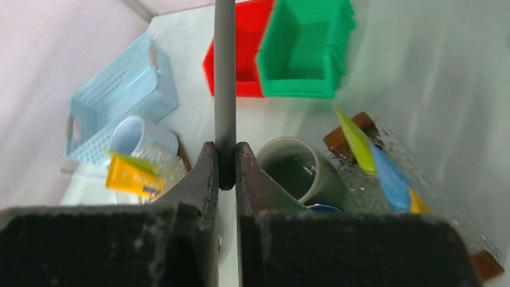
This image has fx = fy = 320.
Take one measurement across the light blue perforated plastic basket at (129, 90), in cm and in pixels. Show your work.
Actual size ≈ 31.5 cm
Opposite edges: (66, 151), (168, 63)
Apparent size = sqrt((168 - 66)^2 + (151 - 63)^2) = 135 px
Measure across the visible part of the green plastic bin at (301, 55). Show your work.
Actual size ≈ 13.0 cm
Opposite edges: (264, 37), (348, 40)
Apparent size = sqrt((348 - 264)^2 + (40 - 37)^2) = 84 px
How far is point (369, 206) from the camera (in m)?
0.357
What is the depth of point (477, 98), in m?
0.375
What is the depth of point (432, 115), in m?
0.394
